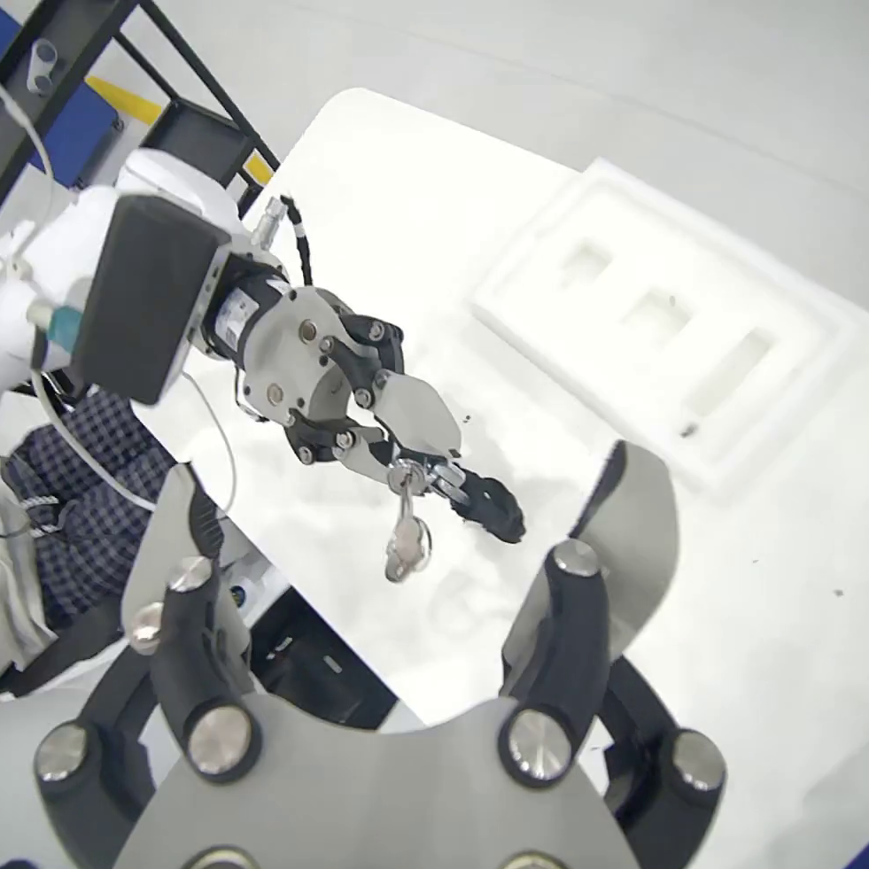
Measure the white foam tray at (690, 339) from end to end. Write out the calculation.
Physical span: about 33.2 cm
Opposite edges: (538, 217), (802, 419)
Apparent span = sqrt((802 - 538)^2 + (419 - 217)^2) = 332 px
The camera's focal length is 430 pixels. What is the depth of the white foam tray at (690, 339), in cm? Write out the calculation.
Distance from the camera = focal length * physical span / apparent span = 430 * 33.2 / 332 = 43.0 cm
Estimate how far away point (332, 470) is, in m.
0.529
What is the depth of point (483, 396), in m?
0.483
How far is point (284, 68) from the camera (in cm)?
142.5
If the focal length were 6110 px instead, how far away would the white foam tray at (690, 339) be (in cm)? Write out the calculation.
Distance from the camera = focal length * physical span / apparent span = 6110 * 33.2 / 332 = 611.0 cm
